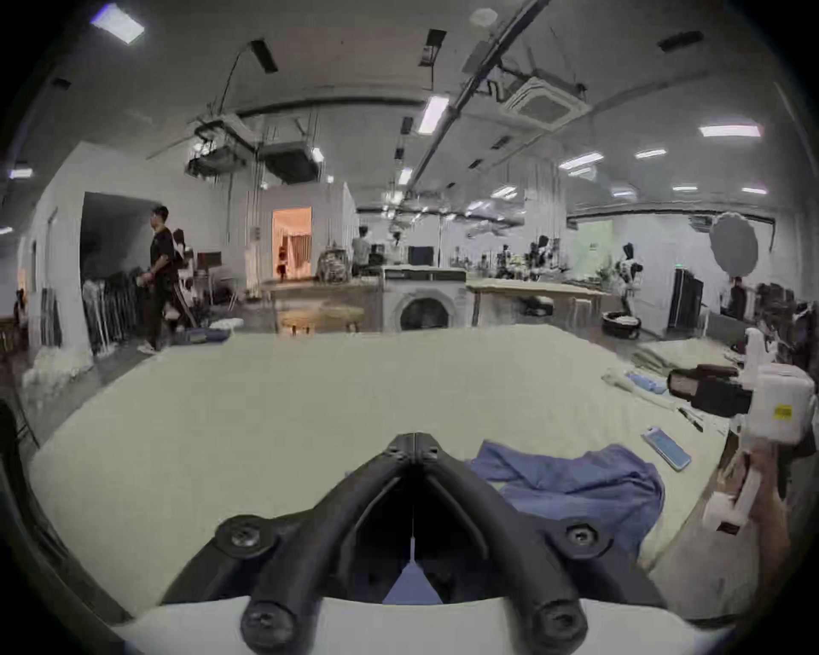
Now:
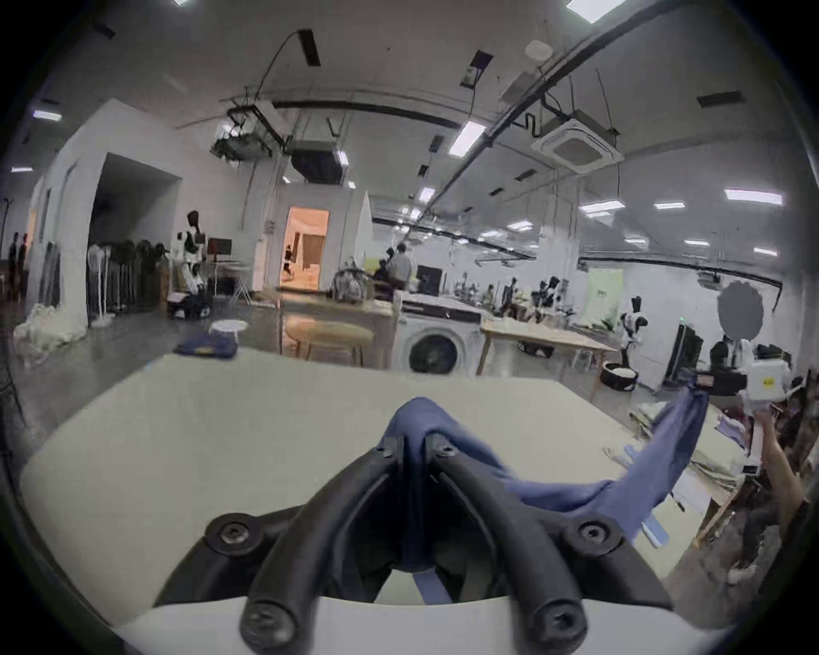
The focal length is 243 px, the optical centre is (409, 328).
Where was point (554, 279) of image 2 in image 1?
[543, 238]
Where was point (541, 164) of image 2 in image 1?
[513, 128]
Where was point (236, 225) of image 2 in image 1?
[222, 237]
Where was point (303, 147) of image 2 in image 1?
[274, 151]
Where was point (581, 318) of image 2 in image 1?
[576, 273]
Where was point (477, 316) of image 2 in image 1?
[462, 274]
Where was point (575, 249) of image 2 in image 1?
[561, 208]
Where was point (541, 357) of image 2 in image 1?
[542, 316]
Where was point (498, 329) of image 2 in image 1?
[486, 285]
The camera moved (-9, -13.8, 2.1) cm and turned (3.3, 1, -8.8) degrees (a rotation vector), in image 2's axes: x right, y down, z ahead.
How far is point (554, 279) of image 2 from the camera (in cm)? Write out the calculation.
Match in image 1: (543, 238)
Lens distortion: too large to triangulate
Depth by eye ≈ 410.5 cm
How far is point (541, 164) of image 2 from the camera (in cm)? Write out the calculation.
Match in image 1: (513, 128)
Lens distortion: too large to triangulate
Depth by eye ≈ 554.1 cm
